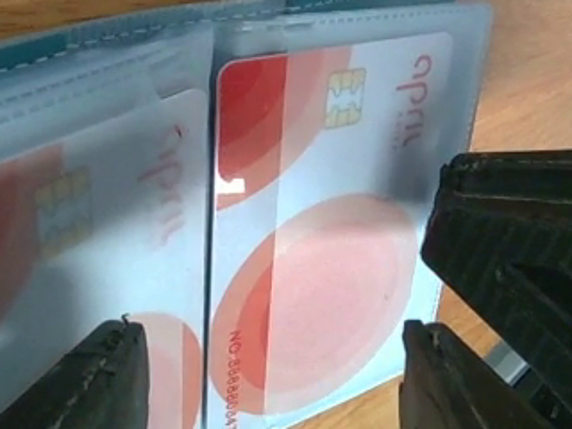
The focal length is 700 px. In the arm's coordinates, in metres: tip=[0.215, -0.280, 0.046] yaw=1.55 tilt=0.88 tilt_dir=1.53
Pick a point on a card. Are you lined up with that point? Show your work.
Card: pixel (333, 134)
Spot straight below the gripper: (149, 279)
Offset right in the image ≈ 0.043 m
Offset up in the image ≈ 0.010 m
Image right, in the arm's axes = (cos(yaw), sin(yaw)) = (cos(1.55), sin(1.55)) = (0.021, 1.000)
Image up, in the arm's axes = (-sin(yaw), cos(yaw)) = (-1.000, 0.021)
Move = offset right * image right + offset up * image up = 0.043 * (0.021, 1.000) + 0.010 * (-1.000, 0.021) = (-0.009, 0.043) m
New position = tip + move = (0.215, -0.280) + (-0.009, 0.043) = (0.206, -0.237) m
Length of the move = sqrt((-0.009)^2 + 0.043^2) = 0.044 m
Lined up (within 0.02 m)? 0.044 >= 0.02, so no
